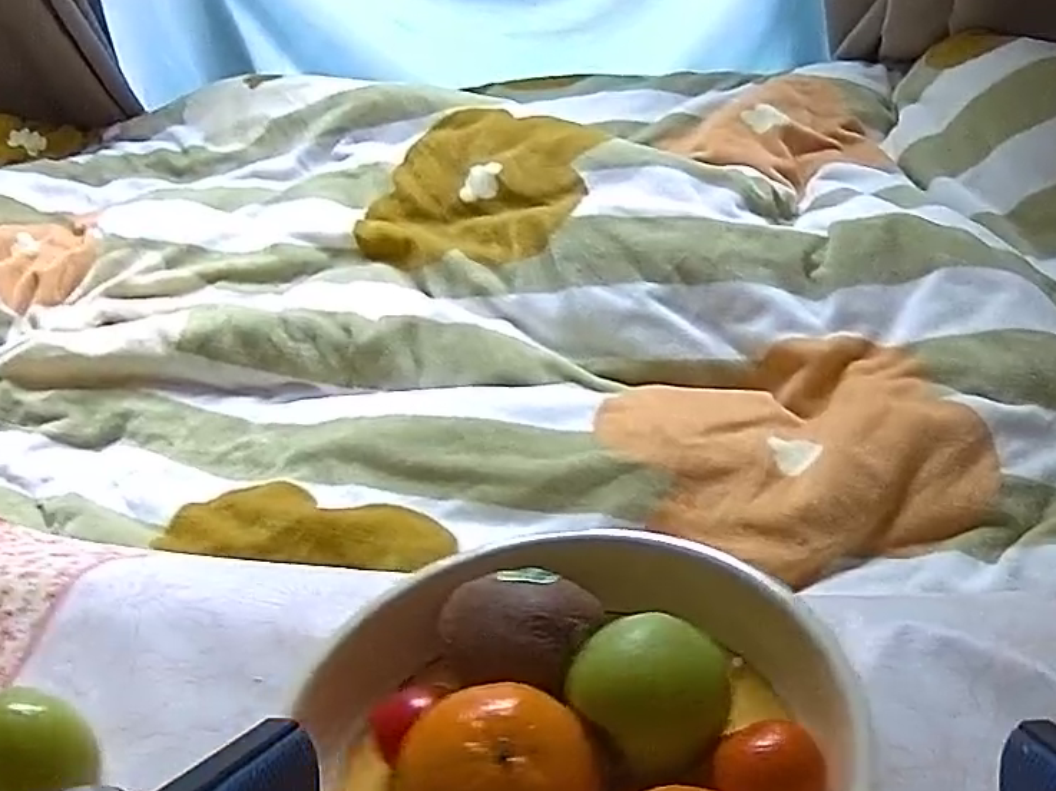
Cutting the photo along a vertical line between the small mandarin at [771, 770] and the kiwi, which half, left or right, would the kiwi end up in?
Left.
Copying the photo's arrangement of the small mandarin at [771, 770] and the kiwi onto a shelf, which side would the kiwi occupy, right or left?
Left.
